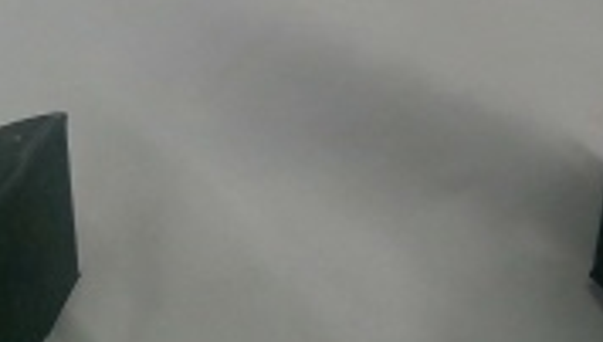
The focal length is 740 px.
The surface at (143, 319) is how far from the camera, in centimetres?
8.8
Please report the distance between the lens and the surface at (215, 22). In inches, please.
4.3
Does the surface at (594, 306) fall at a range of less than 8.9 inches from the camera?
yes
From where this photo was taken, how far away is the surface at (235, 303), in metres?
0.089
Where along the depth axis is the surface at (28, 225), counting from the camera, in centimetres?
7.4
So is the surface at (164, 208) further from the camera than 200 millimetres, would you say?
no
